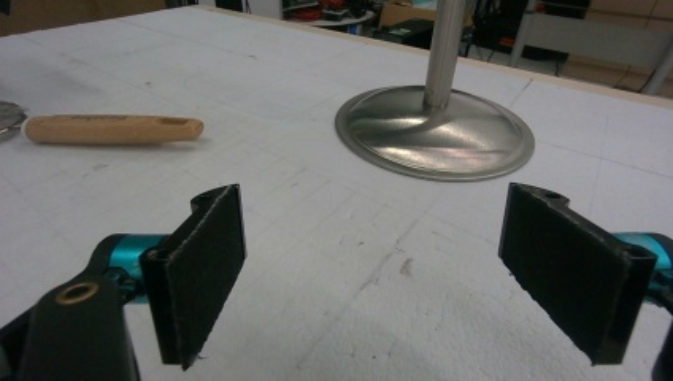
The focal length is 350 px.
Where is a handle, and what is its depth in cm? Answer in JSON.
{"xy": [111, 127], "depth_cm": 22.7}
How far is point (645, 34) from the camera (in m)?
1.434
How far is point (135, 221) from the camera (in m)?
0.181
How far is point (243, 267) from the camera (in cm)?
15.8
